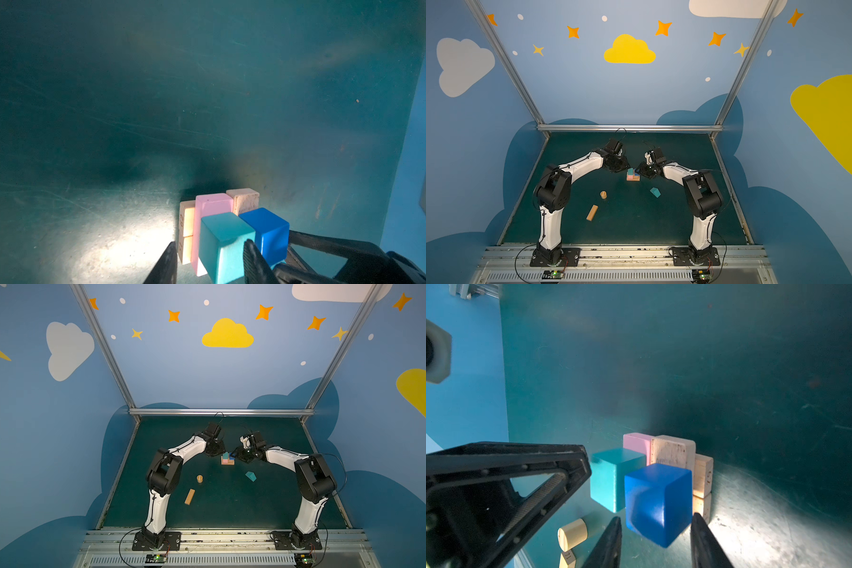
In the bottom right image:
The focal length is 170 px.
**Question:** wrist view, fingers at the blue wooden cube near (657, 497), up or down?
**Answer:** up

